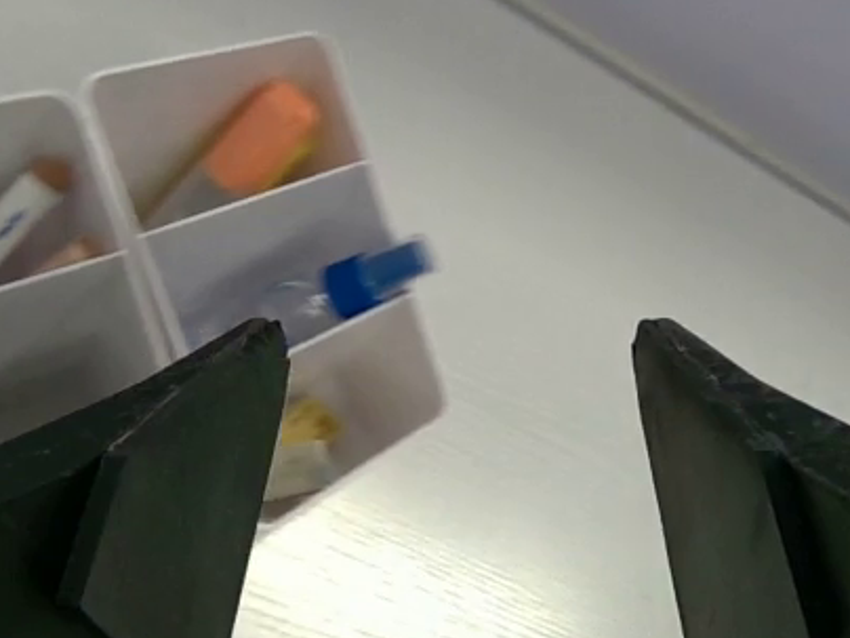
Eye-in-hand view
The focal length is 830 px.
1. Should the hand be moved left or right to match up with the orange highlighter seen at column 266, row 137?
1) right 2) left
2
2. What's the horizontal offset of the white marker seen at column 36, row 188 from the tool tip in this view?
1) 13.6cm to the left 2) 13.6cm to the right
1
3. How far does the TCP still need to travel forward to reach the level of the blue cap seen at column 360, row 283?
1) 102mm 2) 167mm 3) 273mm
1
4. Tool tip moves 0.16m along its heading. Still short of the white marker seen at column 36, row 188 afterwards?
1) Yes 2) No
2
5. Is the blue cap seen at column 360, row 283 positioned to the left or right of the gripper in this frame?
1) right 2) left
2
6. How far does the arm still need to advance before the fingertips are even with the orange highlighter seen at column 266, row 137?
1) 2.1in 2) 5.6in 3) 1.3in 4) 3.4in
2
